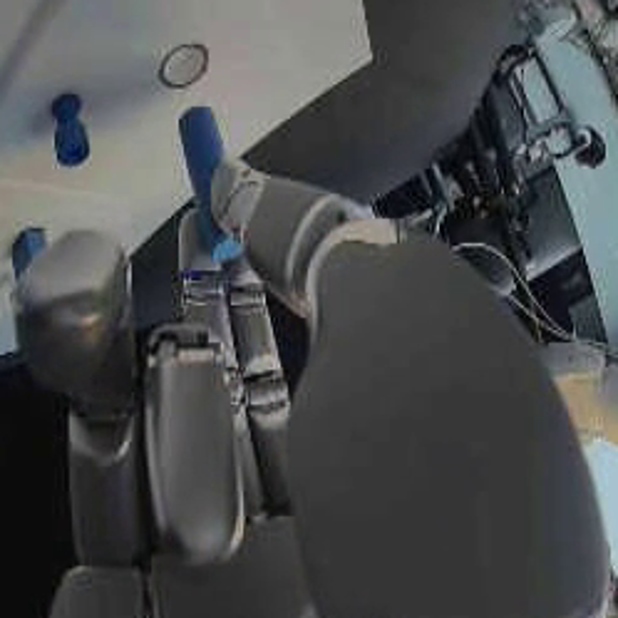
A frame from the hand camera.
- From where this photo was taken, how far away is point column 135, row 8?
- 8.8 cm
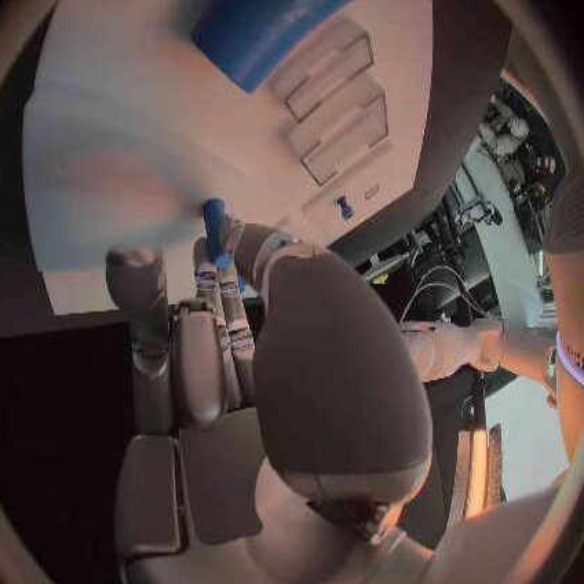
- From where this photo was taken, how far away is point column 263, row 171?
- 13.1 cm
